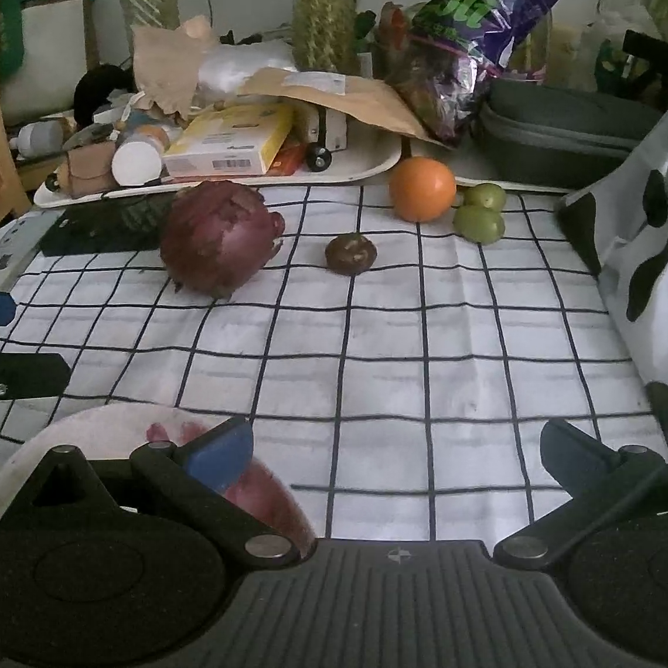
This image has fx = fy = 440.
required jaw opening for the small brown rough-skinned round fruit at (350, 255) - 4 cm
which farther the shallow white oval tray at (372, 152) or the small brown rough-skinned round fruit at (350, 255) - the shallow white oval tray
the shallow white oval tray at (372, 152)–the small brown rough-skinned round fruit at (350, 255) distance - 17 cm
